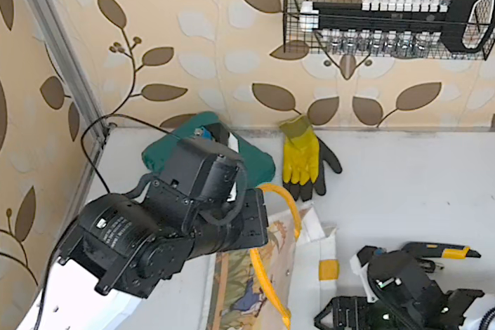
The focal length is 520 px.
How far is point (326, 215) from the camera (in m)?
1.090
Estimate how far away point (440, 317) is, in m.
0.666
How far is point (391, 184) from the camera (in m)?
1.137
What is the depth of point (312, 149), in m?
1.164
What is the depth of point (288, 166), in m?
1.141
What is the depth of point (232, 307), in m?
0.900
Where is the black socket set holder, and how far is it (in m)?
(465, 17), 0.848 m
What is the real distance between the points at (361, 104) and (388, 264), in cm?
57.3
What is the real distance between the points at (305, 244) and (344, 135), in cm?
39.6
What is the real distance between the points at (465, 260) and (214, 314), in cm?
48.1
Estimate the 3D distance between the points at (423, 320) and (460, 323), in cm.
7.5
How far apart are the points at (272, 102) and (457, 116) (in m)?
0.440
